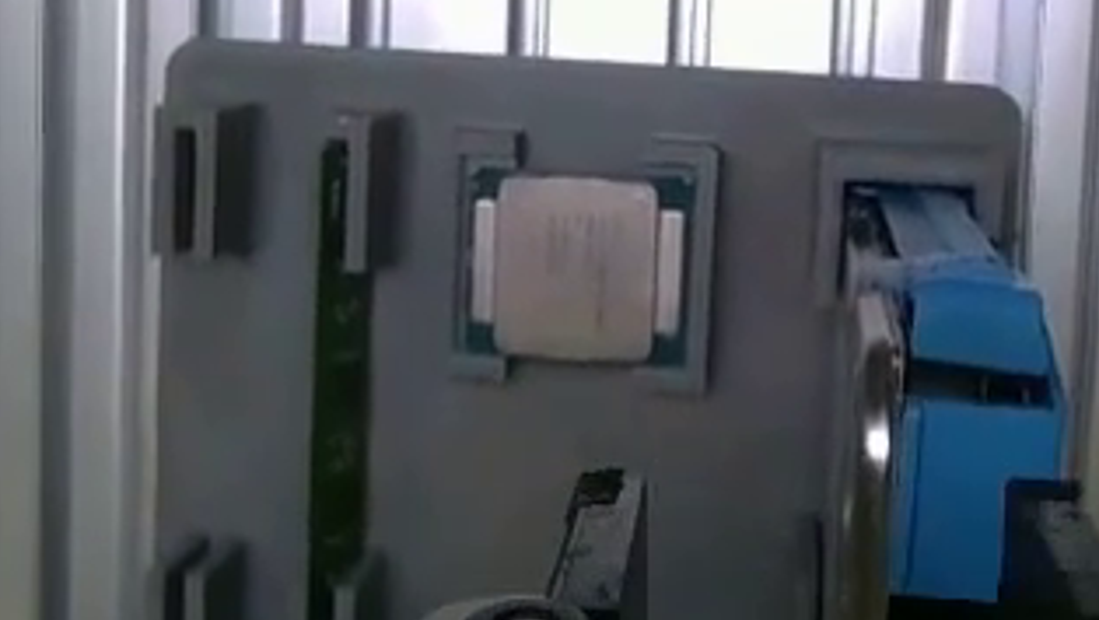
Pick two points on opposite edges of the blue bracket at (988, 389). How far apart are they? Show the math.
Real span ≈ 2.1 cm
Edges: (905, 396), (1058, 385)
Span in pixels = √((1058 - 905)² + (396 - 385)²) = 153 px
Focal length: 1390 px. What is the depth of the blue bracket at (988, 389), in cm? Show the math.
Distance from the camera = focal length · real span / span in pixels = 1390 · 2.1 / 153 = 19.1 cm
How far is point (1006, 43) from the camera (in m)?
0.330
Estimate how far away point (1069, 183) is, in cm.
33.1
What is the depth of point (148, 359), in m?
0.344
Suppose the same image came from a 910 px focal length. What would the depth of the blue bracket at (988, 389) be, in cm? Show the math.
Distance from the camera = focal length · real span / span in pixels = 910 · 2.1 / 153 = 12.5 cm
